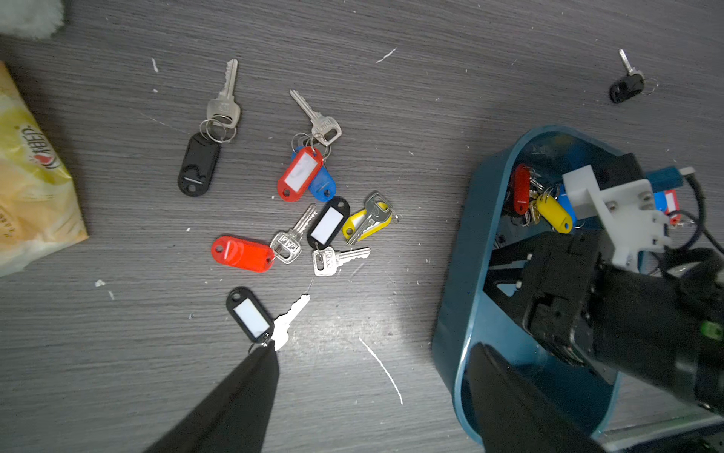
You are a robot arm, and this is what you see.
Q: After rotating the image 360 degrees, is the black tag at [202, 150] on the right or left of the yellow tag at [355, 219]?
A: left
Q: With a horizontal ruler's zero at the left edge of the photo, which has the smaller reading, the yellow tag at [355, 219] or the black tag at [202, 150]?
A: the black tag
